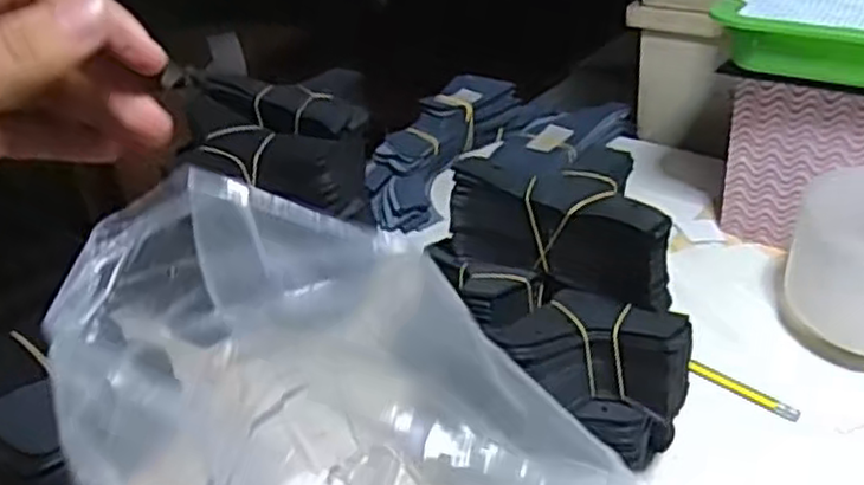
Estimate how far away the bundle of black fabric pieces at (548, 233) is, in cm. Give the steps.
Edges: (451, 205), (665, 254)
True size ≈ 12.8 cm
Size in the image = √((665 - 451)² + (254 - 205)²) = 220 px
Focal length ≈ 850 px
Distance = focal length × true size / size in the image = 850 × 12.8 / 220 = 49.5 cm
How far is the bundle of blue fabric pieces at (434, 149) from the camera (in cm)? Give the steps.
Edges: (505, 81), (379, 226)
True size ≈ 19.0 cm
Size in the image = √((505 - 379)² + (226 - 81)²) = 192 px
Distance = focal length × true size / size in the image = 850 × 19.0 / 192 = 84.1 cm
